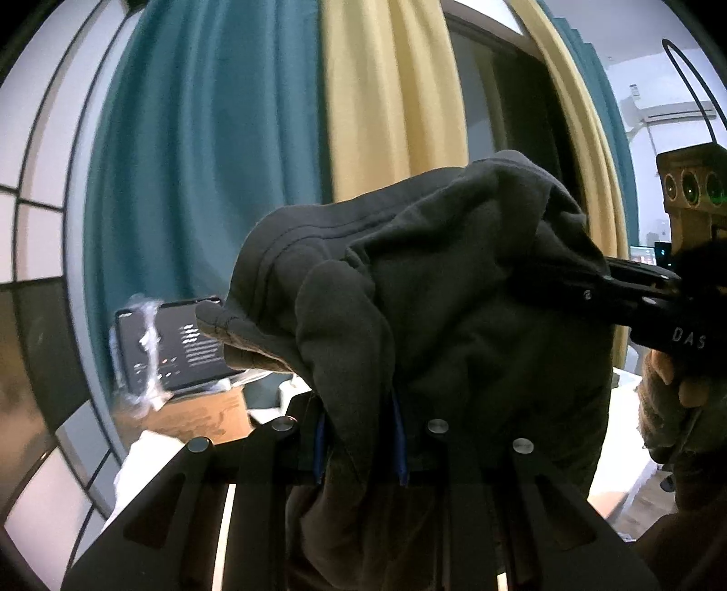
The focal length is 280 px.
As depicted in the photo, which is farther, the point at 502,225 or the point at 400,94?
the point at 400,94

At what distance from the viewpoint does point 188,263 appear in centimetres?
47.3

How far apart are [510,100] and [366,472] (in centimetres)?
151.4

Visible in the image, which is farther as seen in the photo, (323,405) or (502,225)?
(502,225)

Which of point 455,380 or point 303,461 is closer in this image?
point 303,461

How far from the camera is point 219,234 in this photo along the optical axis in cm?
47.8

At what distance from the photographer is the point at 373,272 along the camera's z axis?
11.9 cm

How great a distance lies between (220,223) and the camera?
1.553 feet

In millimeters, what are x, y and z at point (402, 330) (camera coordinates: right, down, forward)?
(18, 12, 117)

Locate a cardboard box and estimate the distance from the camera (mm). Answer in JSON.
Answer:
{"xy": [200, 414], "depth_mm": 375}

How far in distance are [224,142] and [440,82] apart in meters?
0.533

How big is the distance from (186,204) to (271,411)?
48.4 centimetres

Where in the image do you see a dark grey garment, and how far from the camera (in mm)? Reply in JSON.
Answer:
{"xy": [445, 273], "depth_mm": 122}

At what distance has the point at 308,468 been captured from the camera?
67mm

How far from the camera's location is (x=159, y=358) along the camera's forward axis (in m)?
0.362

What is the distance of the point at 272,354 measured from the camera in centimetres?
10.4

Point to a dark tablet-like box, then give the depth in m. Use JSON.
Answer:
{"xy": [177, 350], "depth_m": 0.394}

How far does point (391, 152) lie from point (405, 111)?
0.194m

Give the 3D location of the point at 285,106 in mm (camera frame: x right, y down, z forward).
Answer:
(-152, -390, 443)

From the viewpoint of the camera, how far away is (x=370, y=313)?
10.1cm
